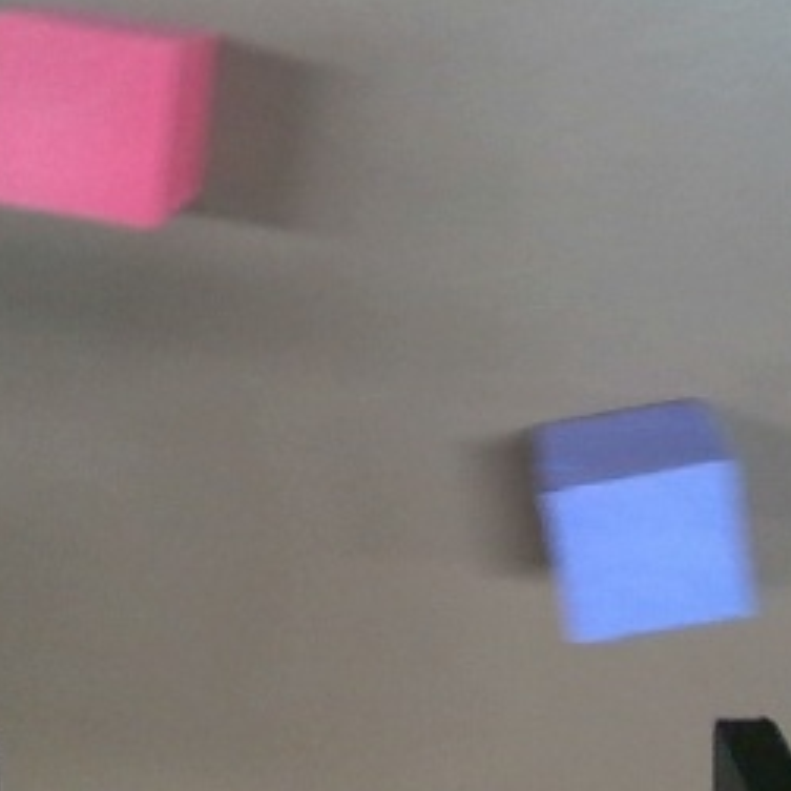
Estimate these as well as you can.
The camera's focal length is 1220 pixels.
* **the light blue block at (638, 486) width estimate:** 2.5 inches
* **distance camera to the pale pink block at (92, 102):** 14.7 inches
